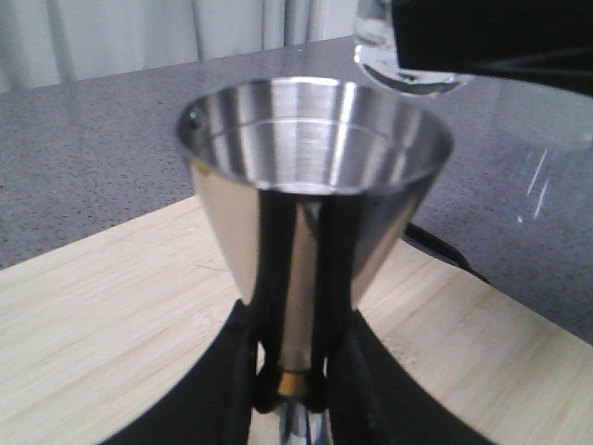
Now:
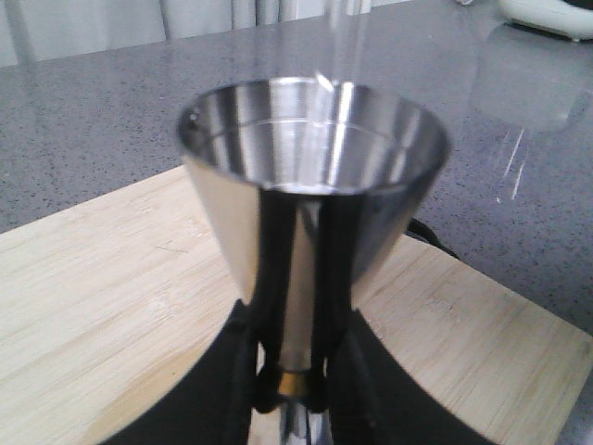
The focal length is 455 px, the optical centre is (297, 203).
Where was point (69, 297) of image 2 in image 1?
[119, 311]
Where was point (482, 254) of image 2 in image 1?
[511, 279]
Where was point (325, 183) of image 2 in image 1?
moved
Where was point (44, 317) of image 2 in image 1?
[97, 330]
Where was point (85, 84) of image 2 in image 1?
[124, 104]
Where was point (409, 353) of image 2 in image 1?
[442, 376]
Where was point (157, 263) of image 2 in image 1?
[199, 281]
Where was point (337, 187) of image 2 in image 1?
moved
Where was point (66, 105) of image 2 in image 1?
[107, 124]
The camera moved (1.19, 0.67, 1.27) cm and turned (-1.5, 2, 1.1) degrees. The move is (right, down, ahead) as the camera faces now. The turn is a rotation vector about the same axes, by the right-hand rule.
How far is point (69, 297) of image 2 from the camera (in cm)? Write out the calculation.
In image 1: (119, 311)
Lens distortion: small
With the camera's turn undone = (119, 311) rotated by (1.5, -2, -1.1) degrees = (104, 304)
Parallax in x = 104 - 69 = 35 px
Pixels from centre = 104 - 297 = -193 px
Depth = (focal length * move right - pixels from centre * move ahead) / parallax = (455 * 1.19 - (-193) * 1.27) / 35 = (541.45 - (-245.11)) / 35 = 786.56 / 35 = 22.5 cm
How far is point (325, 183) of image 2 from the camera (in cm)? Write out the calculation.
In image 1: it moved, so can't triangulate
Estimated depth ~ 10.5 cm
